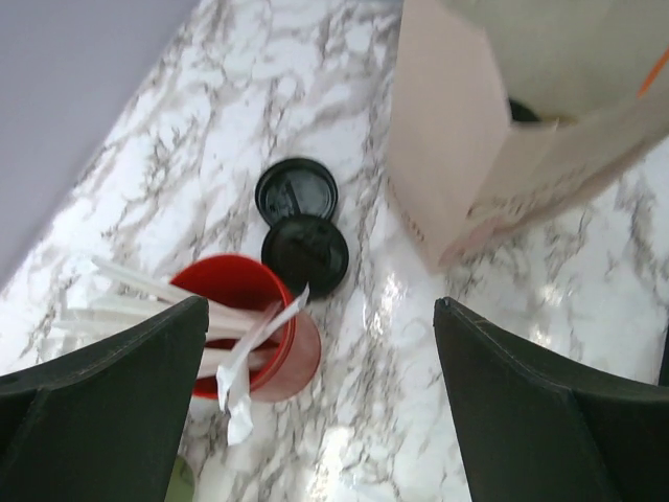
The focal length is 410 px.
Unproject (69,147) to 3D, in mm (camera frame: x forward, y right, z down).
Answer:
(525, -348, -140)

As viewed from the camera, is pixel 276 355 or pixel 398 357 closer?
pixel 276 355

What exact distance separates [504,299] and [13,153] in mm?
570

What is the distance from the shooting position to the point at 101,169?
547 mm

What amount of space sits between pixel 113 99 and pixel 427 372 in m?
0.544

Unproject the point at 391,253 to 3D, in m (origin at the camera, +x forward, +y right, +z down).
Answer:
(0.457, 0.060, -0.003)

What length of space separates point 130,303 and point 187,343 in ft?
0.529

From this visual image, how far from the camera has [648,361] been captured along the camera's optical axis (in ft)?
1.278

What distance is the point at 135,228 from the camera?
508mm

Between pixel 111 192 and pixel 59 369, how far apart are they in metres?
0.521

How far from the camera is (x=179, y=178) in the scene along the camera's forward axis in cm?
52.7

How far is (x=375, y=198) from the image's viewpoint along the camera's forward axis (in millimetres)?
484

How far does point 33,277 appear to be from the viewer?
501 millimetres

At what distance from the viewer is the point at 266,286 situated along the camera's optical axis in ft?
1.167

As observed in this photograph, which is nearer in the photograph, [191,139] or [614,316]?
[614,316]

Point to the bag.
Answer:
(459,157)

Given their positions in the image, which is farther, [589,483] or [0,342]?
[0,342]

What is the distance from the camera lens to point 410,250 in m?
0.456
